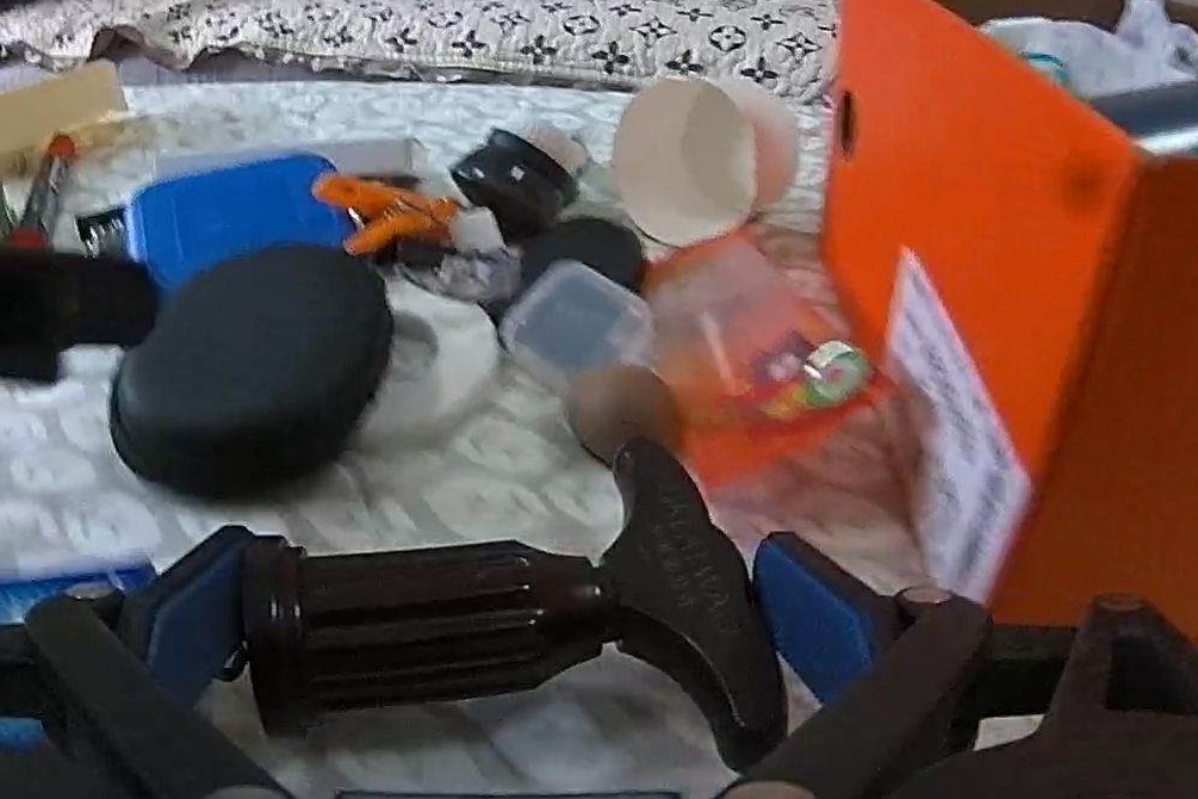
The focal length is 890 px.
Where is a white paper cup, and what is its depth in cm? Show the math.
Position in the image: (689, 178)
Edge pixels: (610, 163), (794, 163)
Apparent size = 794 - 610 = 184 px
True size ≈ 5.0 cm
Depth = focal length × true size / apparent size = 890 × 5.0 / 184 = 24.2 cm
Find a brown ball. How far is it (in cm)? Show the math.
Position in the image: (616, 406)
Edge pixels: (569, 421), (675, 402)
Apparent size = √((675 - 569)² + (421 - 402)²) = 108 px
True size ≈ 2.0 cm
Depth = focal length × true size / apparent size = 890 × 2.0 / 108 = 16.5 cm
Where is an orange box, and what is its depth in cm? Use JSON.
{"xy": [1094, 291], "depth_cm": 8.4}
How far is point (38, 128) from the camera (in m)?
0.298
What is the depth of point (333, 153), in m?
0.239
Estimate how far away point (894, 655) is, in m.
0.074
